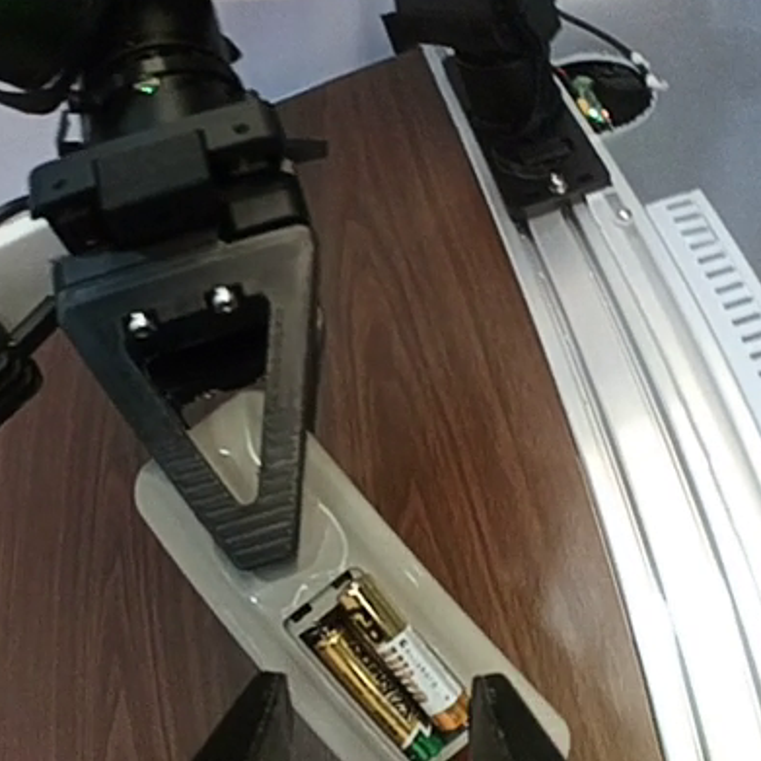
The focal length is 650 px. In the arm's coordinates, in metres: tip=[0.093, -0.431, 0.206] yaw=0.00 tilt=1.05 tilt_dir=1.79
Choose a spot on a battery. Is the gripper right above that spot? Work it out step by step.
Battery: pixel (359, 670)
Going straight down, the gripper lands at: (463, 715)
Offset right in the image ~ -0.022 m
Offset up in the image ~ 0.011 m
Image right, in the arm's axes = (cos(yaw), sin(yaw)) = (cos(0.00), sin(0.00)) = (1.000, 0.000)
Image up, in the arm's axes = (-sin(yaw), cos(yaw)) = (0.000, 1.000)
Move = offset right * image right + offset up * image up = -0.022 * (1.000, 0.000) + 0.011 * (0.000, 1.000) = (-0.022, 0.011) m
Goal = tip + move = (0.093, -0.431) + (-0.022, 0.011) = (0.071, -0.420) m
Distance to move = sqrt((-0.022)**2 + 0.011**2) = 0.025 m
Lined up (within 0.02 m)? 0.025 >= 0.02, so no
